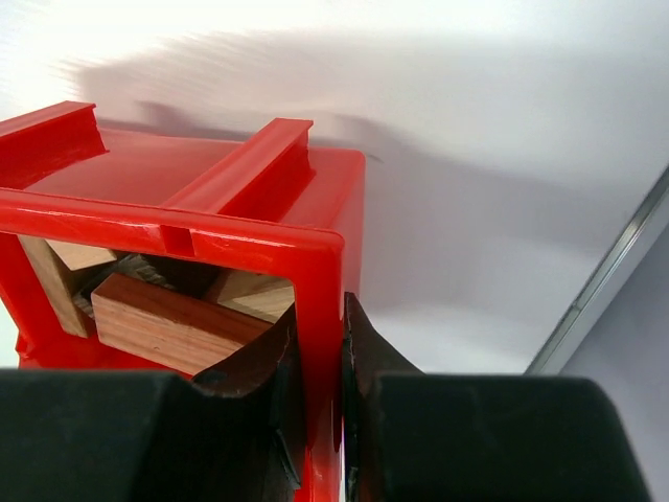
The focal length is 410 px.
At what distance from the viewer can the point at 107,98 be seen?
0.613 ft

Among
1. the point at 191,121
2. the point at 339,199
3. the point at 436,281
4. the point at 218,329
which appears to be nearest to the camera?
the point at 339,199

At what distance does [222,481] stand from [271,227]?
0.055m

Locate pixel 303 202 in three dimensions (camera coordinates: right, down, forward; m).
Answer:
(-0.012, -0.014, 0.123)

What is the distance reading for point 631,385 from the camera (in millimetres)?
208

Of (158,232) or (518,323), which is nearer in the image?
(158,232)

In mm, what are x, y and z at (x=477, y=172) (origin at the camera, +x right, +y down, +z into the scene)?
(58, -33, 177)

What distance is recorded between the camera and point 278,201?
124mm

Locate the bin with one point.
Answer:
(241, 168)

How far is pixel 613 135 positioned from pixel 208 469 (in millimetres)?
184

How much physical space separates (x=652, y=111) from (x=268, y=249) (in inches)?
6.26

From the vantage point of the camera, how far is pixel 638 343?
0.208 meters

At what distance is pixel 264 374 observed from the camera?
0.075 meters

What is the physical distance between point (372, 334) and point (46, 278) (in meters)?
0.156

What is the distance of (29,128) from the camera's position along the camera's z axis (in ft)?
0.468

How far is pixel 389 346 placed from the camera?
0.304ft

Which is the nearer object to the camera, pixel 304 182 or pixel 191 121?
pixel 304 182

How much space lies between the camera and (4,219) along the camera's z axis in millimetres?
101
